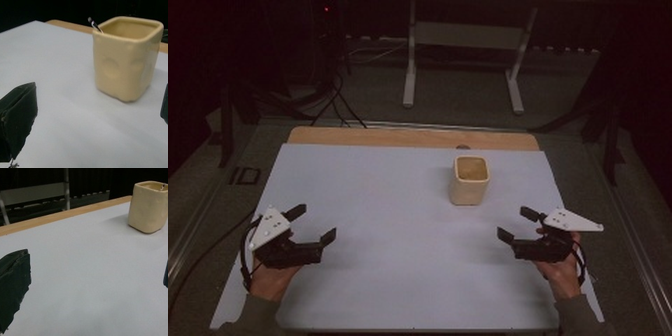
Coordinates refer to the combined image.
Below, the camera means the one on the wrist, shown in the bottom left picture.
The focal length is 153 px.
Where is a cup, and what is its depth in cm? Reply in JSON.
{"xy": [153, 206], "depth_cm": 35.2}
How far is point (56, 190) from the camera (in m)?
1.804
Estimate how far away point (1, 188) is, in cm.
172.6
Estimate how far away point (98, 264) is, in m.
0.302
